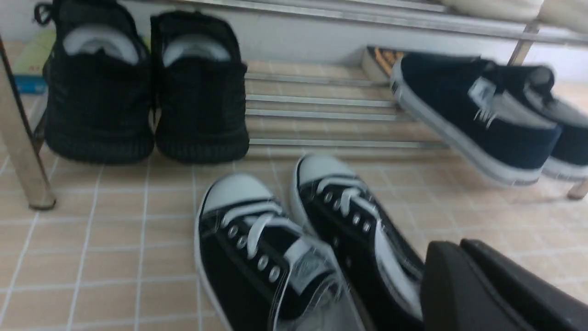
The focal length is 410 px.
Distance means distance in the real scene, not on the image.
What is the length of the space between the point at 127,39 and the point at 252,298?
0.228 m

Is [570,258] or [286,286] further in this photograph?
[570,258]

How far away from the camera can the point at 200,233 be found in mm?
376

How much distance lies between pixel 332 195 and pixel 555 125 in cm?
21.8

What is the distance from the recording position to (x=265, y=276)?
1.000ft

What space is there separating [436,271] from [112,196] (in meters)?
0.404

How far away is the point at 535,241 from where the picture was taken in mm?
491

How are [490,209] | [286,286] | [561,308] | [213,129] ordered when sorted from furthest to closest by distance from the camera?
[490,209]
[213,129]
[286,286]
[561,308]

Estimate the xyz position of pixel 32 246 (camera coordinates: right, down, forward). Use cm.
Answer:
(-23.7, 6.8, 37.5)

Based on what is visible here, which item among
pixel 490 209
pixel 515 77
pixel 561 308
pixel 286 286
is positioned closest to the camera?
pixel 561 308

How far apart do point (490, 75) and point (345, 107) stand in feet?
0.772

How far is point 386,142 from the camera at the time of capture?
1.957 ft

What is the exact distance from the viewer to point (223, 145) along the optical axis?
392 mm

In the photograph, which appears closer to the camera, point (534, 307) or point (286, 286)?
point (534, 307)

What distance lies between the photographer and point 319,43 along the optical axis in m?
0.757

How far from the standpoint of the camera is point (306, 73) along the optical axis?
740mm

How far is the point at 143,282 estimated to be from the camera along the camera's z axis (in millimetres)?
363

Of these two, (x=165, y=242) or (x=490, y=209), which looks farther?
(x=490, y=209)

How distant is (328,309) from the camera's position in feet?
0.992

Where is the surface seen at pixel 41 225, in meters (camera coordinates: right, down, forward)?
(-0.242, 0.052, 0.395)

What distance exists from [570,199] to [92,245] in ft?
1.960

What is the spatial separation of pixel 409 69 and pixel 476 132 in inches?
5.38

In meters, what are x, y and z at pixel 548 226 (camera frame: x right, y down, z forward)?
(0.311, 0.070, 0.516)
